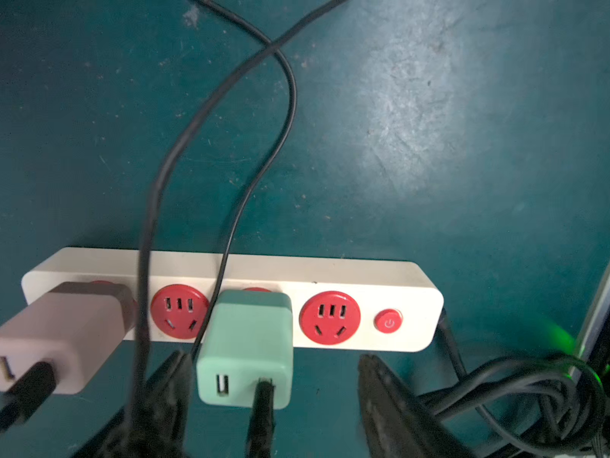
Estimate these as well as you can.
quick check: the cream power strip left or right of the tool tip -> I'd say right.
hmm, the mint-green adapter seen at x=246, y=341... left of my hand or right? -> Easy: left.
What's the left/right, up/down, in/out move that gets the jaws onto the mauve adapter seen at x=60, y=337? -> Estimate: 8.9 centimeters left, 0.2 centimeters up and 1.2 centimeters forward.
